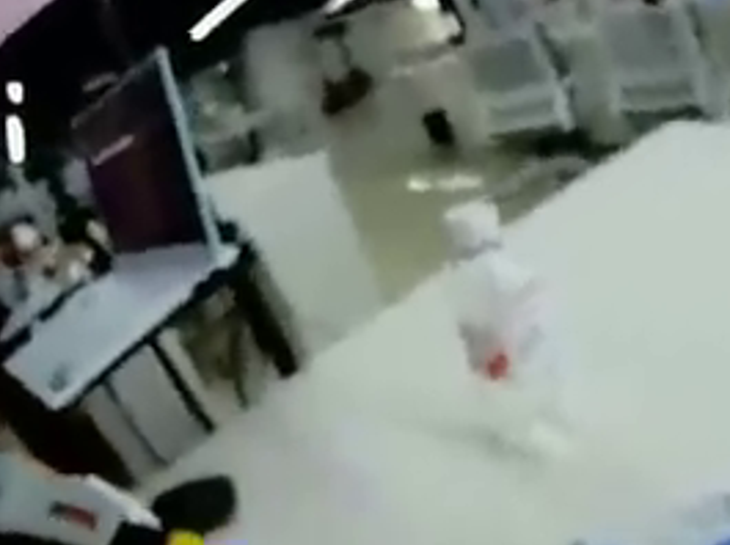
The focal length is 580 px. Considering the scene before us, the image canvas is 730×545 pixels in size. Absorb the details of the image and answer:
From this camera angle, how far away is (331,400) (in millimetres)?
564

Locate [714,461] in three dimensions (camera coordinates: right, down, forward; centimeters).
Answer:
(22.9, 11.0, 31.5)

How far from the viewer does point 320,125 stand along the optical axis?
5976 millimetres

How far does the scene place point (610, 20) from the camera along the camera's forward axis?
251.0cm

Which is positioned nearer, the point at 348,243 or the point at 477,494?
the point at 477,494

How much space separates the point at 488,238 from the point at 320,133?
584.4 centimetres

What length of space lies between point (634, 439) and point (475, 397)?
0.152 metres

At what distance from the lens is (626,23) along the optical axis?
8.058 feet

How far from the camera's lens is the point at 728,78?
2.005 meters

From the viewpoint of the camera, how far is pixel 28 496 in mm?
170

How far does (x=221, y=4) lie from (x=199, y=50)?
0.571 metres

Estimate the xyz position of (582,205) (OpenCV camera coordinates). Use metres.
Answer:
(0.300, -0.103, 0.774)

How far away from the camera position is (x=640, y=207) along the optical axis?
27.54 inches

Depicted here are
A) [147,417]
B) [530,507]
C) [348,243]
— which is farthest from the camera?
[348,243]

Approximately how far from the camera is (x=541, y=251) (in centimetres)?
68.9

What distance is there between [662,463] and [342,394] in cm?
32.2

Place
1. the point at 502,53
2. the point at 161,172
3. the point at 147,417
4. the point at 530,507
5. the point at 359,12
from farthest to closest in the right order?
the point at 359,12
the point at 502,53
the point at 147,417
the point at 161,172
the point at 530,507

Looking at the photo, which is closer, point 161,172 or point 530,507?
point 530,507

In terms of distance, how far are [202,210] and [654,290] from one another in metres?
0.465

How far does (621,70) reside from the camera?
257.3 centimetres

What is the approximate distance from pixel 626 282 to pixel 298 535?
1.308ft

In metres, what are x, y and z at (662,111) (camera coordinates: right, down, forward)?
(1.409, -0.838, 2.490)

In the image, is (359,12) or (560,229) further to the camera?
(359,12)
